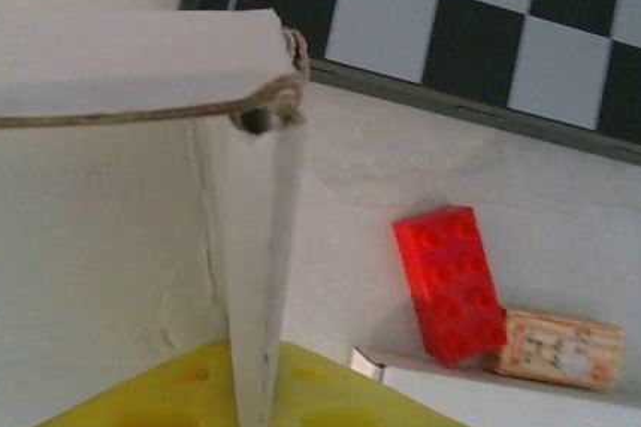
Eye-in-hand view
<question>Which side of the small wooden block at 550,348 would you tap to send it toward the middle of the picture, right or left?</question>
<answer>right</answer>
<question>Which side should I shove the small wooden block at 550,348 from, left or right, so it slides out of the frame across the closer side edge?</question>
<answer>left</answer>
